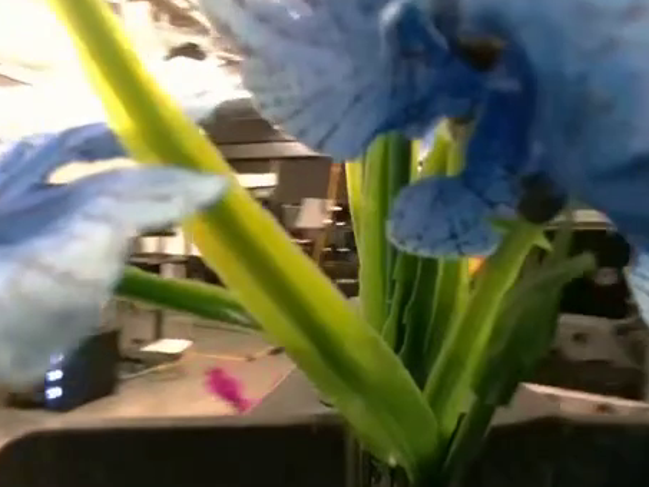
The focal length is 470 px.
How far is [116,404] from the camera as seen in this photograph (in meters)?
3.277

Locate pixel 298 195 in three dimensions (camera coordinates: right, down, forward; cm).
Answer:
(-27.9, -52.1, 506.3)

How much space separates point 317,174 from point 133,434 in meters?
4.980

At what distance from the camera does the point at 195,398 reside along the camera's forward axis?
3.476 metres

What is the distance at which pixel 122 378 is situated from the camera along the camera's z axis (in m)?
3.743

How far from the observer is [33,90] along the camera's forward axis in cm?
369.8

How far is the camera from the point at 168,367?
4068mm

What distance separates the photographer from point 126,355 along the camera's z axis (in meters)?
3.886

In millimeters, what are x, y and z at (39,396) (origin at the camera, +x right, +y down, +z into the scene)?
(-1841, 986, 3015)

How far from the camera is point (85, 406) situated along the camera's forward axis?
3216mm

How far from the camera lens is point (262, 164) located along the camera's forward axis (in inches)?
212.17

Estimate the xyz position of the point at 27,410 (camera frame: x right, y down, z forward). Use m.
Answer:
(-1.913, 1.077, 3.011)

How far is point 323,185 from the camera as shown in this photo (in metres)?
4.903
